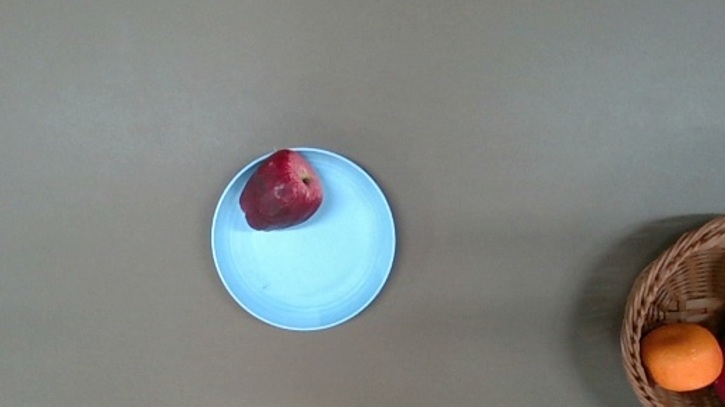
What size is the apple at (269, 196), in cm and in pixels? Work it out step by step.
Actual size ≈ 8.3 cm
Edges: (242, 210), (316, 173)
Apparent size = sqrt((316 - 242)^2 + (210 - 173)^2) = 83 px
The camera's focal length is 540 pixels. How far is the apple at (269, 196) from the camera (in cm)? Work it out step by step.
Depth = focal length * actual size / apparent size = 540 * 8.3 / 83 = 54.0 cm
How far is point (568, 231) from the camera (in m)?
0.594
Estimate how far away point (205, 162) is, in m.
0.595
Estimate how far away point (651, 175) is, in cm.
57.9
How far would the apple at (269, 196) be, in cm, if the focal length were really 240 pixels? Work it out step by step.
Depth = focal length * actual size / apparent size = 240 * 8.3 / 83 = 24.0 cm
